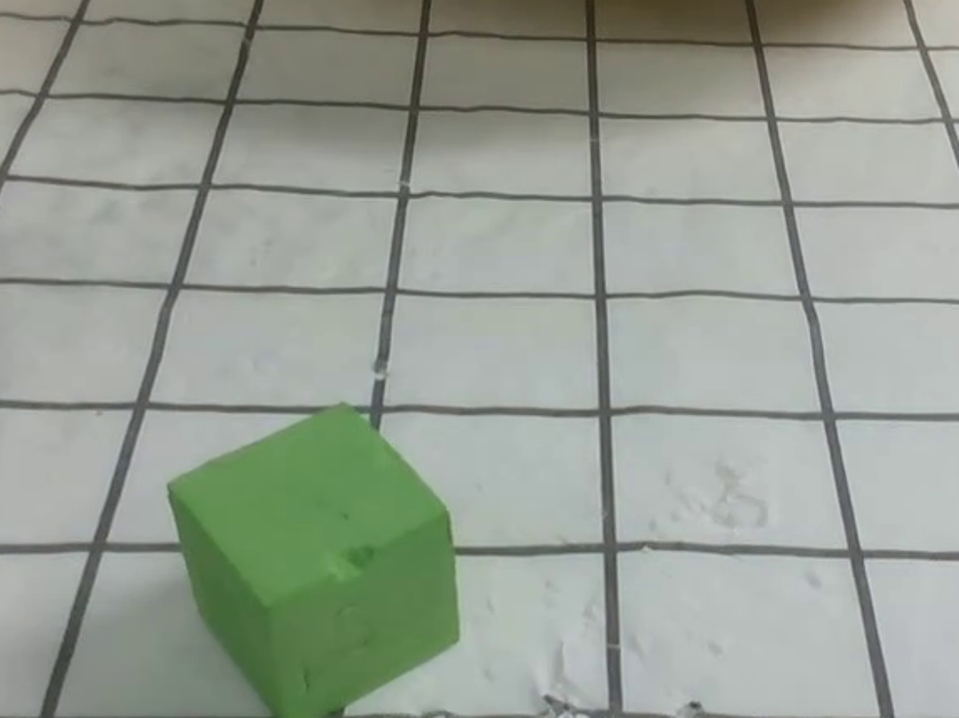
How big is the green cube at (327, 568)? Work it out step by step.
Physical size ≈ 4.7 cm
Opposite edges: (254, 442), (391, 679)
Apparent size = sqrt((391 - 254)^2 + (679 - 442)^2) = 274 px
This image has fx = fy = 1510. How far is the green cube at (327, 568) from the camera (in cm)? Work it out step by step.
Distance from the camera = focal length * physical size / apparent size = 1510 * 4.7 / 274 = 25.9 cm
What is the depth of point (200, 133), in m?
0.388
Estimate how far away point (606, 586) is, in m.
0.282
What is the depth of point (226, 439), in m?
0.307
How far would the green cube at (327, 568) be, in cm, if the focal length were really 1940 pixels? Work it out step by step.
Distance from the camera = focal length * physical size / apparent size = 1940 * 4.7 / 274 = 33.3 cm
